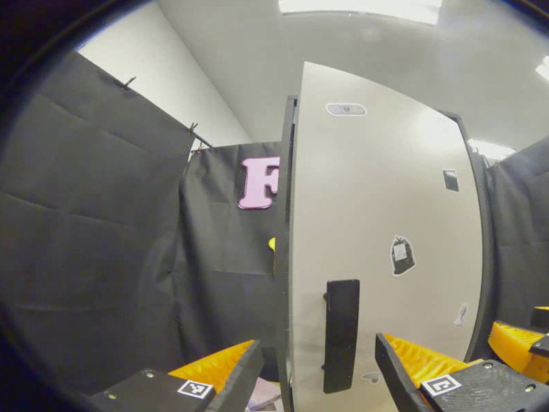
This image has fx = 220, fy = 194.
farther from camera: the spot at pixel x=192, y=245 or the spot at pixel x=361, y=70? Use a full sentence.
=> Between the spot at pixel x=192, y=245 and the spot at pixel x=361, y=70, the object deeper in the scene is the spot at pixel x=361, y=70.
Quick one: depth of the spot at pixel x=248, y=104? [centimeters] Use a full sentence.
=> The z-distance from the camera to the spot at pixel x=248, y=104 is 232.9 cm.
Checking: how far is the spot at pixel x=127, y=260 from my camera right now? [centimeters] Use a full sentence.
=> From the lens, the spot at pixel x=127, y=260 is about 77.6 cm away.
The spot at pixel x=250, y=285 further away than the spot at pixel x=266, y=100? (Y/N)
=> N
